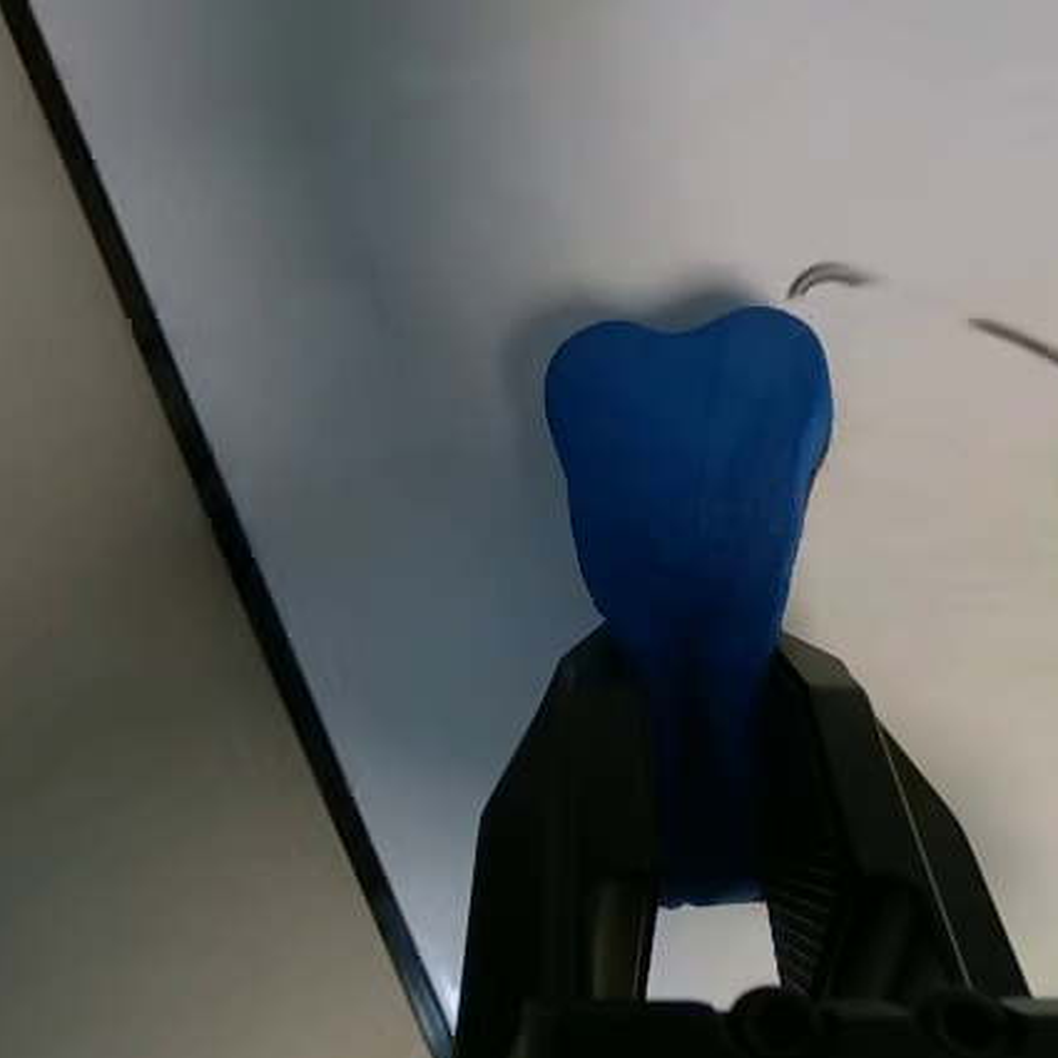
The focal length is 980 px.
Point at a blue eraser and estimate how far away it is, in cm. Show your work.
Location: (693, 434)
Edge pixels: (681, 332), (739, 899)
Size in pixels = √((739 - 681)² + (899 - 332)²) = 570 px
Physical size ≈ 7.3 cm
Distance = focal length · physical size / size in pixels = 980 · 7.3 / 570 = 12.6 cm
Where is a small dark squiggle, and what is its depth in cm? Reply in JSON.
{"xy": [997, 329], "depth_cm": 13.9}
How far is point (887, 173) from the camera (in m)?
0.13
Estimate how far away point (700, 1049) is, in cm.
6.3
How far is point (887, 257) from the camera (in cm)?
13.6
